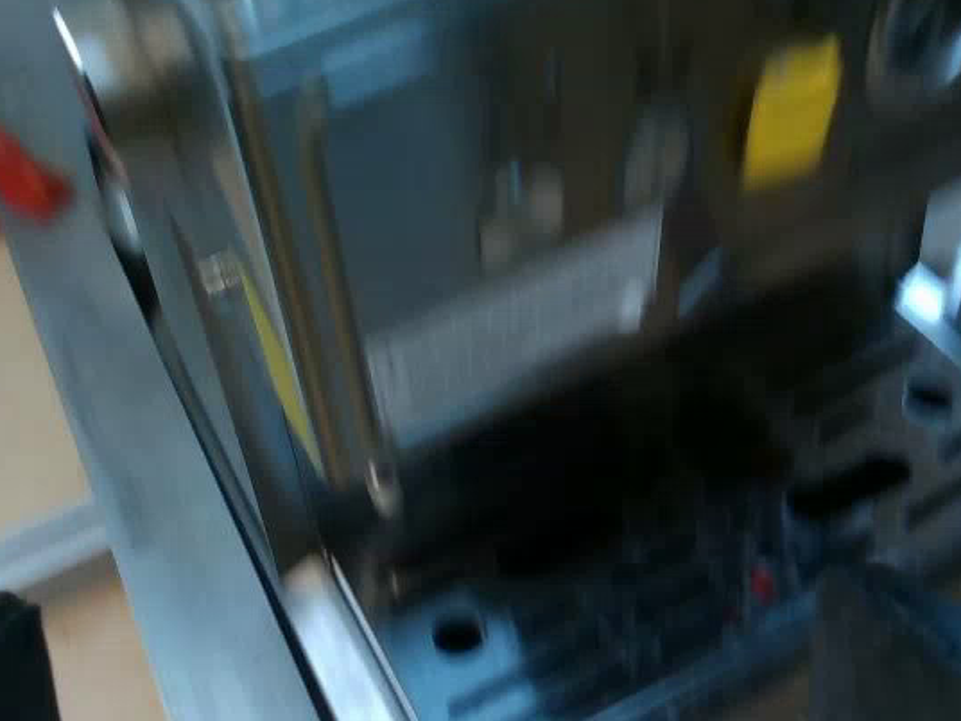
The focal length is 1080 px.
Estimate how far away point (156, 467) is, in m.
0.47
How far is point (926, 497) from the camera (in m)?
0.42
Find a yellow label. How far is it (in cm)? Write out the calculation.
Position in the image: (793, 108)
Endpoints: (777, 186), (805, 45)
Size in pixels = √((805 - 777)² + (186 - 45)²) = 144 px
True size ≈ 3.2 cm
Depth = focal length × true size / size in pixels = 1080 × 3.2 / 144 = 24.0 cm
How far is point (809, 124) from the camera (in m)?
0.24
